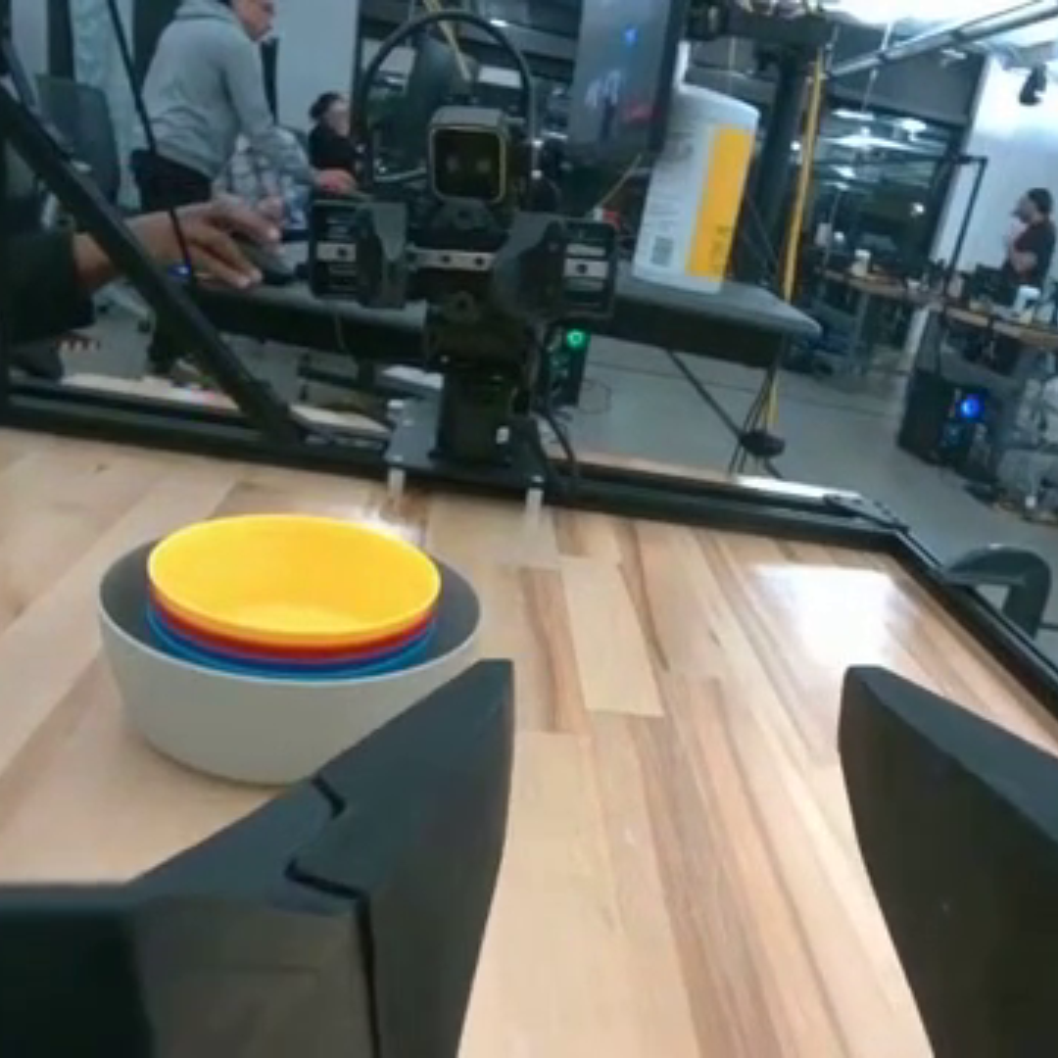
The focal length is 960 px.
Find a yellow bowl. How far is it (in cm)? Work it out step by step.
Location: (298, 583)
Edges: (151, 581), (439, 581)
Span in the image = 439 − 151 = 288 px
Physical span ≈ 11.5 cm
Depth = focal length × physical span ÷ span in the image = 960 × 11.5 ÷ 288 = 38.3 cm
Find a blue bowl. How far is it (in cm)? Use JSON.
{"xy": [310, 674], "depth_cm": 35.5}
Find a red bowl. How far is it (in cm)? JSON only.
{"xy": [383, 648], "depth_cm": 36.9}
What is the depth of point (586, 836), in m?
0.388
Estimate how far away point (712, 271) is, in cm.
113.8
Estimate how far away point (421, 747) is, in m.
0.080
